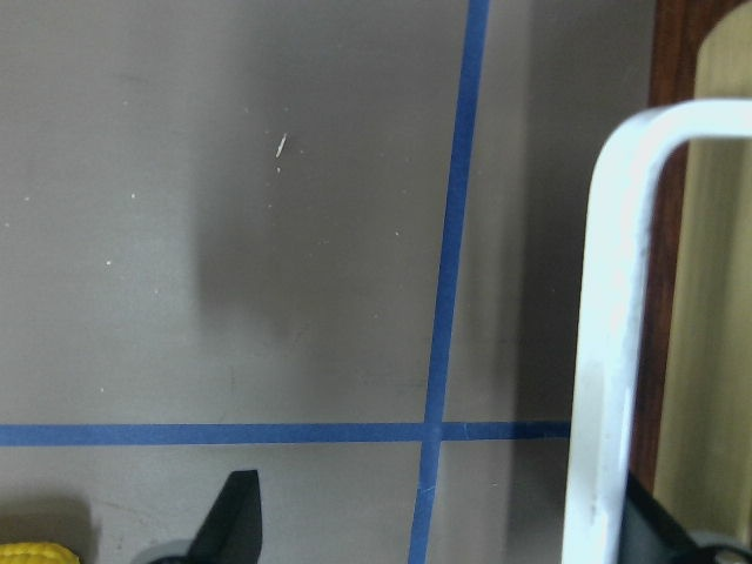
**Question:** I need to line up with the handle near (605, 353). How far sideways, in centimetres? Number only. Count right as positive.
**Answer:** 4

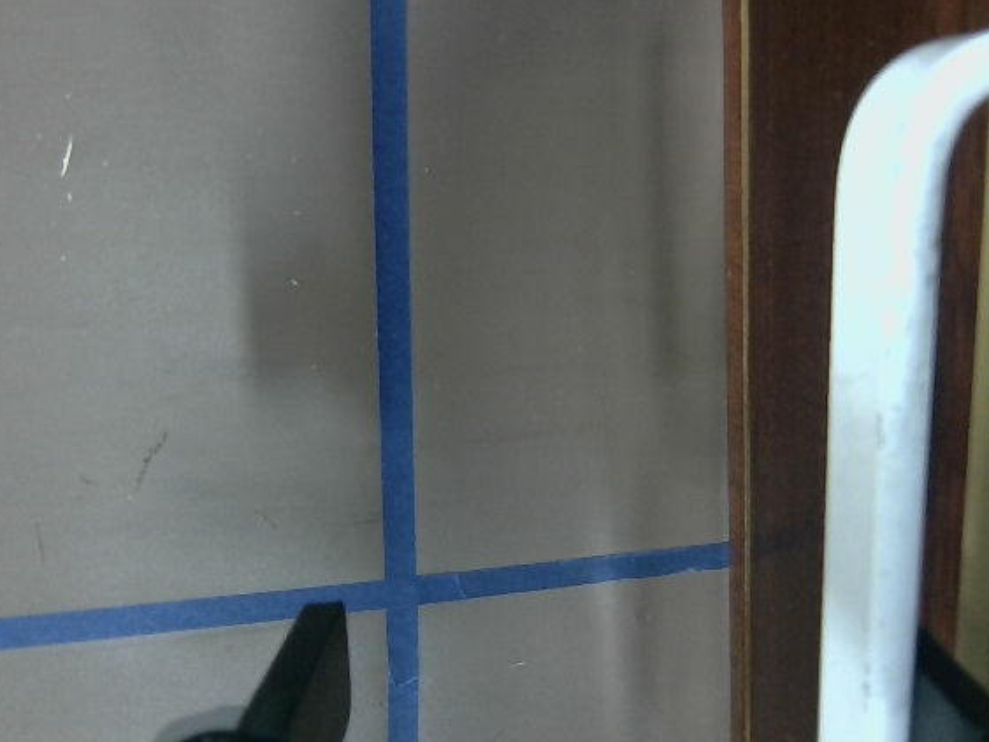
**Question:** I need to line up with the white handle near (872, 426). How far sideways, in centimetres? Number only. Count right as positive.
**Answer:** 4

